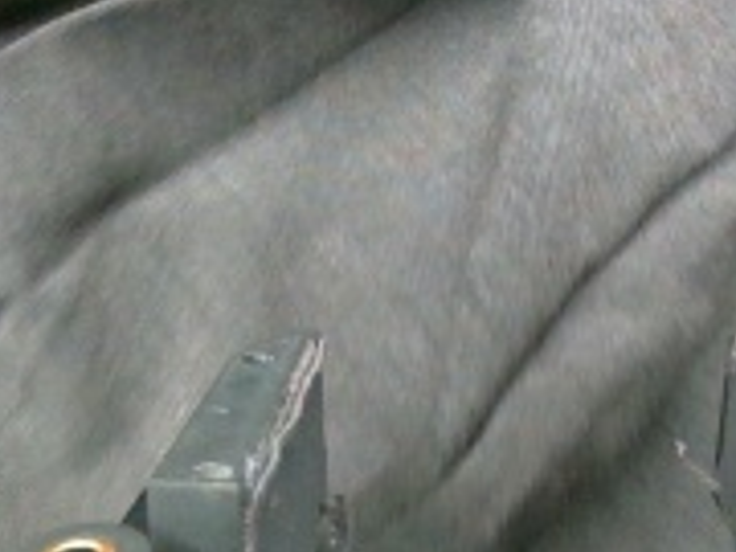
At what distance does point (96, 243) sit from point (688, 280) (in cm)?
10.8

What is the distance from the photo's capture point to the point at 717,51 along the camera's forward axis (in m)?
0.171

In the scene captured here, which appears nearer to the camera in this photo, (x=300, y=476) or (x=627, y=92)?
(x=300, y=476)

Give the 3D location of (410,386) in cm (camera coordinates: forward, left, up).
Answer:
(14.4, -0.7, -1.8)

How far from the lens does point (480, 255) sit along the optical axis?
0.511 feet

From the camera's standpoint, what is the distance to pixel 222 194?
17.4cm

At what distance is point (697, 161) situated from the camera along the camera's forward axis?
16.3 cm

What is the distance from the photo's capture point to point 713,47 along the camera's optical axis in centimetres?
17.1

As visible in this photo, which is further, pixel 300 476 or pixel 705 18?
pixel 705 18

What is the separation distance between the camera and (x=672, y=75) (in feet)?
0.553

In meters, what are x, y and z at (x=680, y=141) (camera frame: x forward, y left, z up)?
(0.164, -0.059, 0.025)

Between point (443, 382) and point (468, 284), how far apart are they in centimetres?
2.0

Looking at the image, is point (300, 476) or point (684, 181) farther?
point (684, 181)

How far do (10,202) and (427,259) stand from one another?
0.077m

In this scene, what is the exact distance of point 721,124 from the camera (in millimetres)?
166

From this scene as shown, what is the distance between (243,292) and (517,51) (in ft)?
0.238

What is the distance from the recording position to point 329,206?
6.76 inches

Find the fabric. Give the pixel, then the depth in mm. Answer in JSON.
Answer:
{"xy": [500, 112], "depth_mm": 174}
